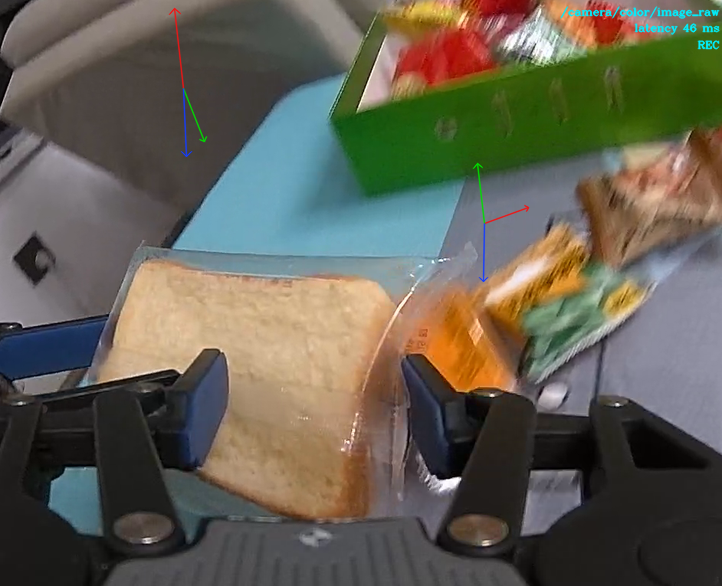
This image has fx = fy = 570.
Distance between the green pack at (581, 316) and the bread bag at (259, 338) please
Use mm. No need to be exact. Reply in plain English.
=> roughly 154 mm
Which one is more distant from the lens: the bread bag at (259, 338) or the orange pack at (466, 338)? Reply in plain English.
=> The orange pack, I'd say.
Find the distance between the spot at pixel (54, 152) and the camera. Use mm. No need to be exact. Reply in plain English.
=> Depth: 1128 mm.
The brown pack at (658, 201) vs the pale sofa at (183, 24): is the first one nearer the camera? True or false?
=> true
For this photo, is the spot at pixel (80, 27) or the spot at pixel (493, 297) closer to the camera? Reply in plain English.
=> Should be the spot at pixel (493, 297).
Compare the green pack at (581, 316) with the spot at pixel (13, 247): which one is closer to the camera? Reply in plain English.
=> That's the green pack at (581, 316).
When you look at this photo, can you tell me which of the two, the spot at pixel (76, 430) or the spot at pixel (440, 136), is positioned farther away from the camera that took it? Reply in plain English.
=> Probably the spot at pixel (440, 136).
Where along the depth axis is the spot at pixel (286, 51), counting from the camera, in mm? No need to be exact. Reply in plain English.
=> It's about 593 mm away.
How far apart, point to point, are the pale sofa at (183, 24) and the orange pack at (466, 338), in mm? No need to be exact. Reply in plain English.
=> It's about 505 mm.
